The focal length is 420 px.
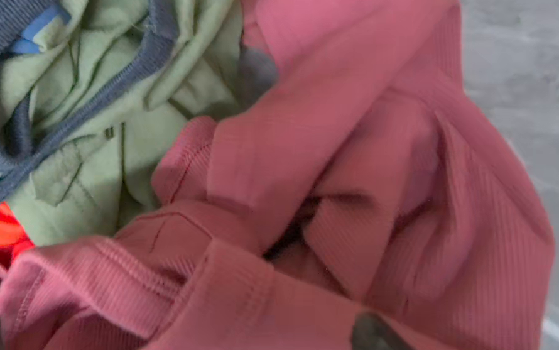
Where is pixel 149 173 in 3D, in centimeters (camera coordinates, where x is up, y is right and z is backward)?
(0.0, -6.5, -20.4)

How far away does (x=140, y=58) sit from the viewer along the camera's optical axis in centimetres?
16.8

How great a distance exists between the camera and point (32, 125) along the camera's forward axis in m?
0.167

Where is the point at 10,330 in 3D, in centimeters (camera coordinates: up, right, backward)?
(-5.0, -9.0, -13.5)

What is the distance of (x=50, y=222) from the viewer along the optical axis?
0.633 ft

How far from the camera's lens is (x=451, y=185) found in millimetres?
193

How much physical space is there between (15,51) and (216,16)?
0.301 ft

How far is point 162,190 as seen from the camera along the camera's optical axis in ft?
0.640

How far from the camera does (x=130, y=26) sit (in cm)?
17.5

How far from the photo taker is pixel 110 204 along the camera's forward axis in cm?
20.2

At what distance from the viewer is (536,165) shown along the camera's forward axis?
0.224m

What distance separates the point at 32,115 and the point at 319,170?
4.84 inches

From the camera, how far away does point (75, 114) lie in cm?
17.1

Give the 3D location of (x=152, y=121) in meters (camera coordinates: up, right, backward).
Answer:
(0.023, -0.060, -0.194)

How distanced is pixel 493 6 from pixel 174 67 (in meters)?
0.166
